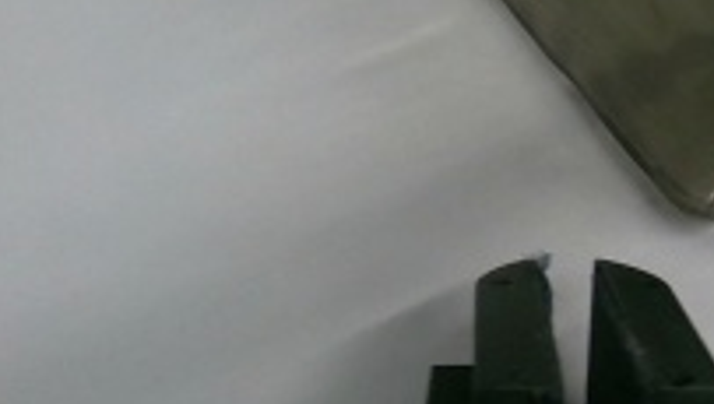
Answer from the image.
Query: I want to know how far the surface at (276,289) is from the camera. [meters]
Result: 0.127 m.
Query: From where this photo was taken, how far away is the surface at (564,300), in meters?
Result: 0.114 m.
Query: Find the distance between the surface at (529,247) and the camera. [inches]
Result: 4.9 in.
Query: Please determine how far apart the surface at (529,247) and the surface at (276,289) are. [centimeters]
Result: 4.2 cm.
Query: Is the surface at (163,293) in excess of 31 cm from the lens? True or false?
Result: False.
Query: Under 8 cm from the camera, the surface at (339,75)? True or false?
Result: False.
